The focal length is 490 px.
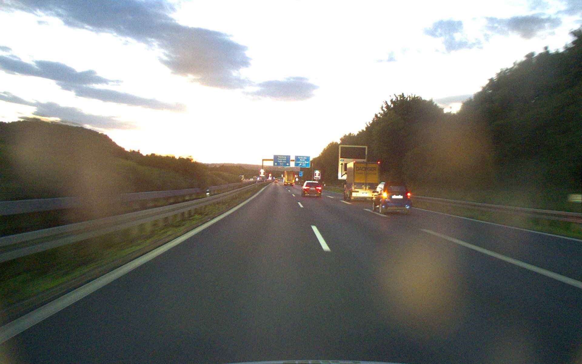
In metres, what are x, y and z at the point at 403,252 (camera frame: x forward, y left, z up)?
(10.89, -2.38, -1.56)

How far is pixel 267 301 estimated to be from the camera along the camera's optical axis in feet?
20.6

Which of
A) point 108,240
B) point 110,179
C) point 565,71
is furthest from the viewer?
point 565,71

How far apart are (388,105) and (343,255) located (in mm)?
69084

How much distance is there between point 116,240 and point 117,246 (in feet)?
2.44

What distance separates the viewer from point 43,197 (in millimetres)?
7858

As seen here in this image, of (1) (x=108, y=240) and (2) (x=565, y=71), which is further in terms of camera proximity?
(2) (x=565, y=71)

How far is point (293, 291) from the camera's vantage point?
23.0 ft

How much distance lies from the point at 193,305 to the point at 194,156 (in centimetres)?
1634

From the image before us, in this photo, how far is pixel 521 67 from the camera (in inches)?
1839

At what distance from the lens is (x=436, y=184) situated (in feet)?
153

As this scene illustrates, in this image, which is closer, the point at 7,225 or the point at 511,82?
the point at 7,225

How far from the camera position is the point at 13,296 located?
6369mm

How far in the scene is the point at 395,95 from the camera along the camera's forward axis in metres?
77.7

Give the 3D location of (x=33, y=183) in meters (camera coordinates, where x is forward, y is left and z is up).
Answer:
(7.92, 4.24, -0.07)

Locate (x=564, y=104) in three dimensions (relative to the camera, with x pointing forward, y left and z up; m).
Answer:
(31.16, -17.11, 4.54)

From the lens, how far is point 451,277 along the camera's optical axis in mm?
8181

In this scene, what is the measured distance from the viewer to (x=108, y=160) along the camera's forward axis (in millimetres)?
11301

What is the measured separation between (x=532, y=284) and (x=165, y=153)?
1601 cm

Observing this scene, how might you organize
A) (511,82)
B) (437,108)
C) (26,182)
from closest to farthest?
(26,182) → (511,82) → (437,108)

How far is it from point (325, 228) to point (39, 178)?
978 centimetres

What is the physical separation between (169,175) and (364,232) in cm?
753
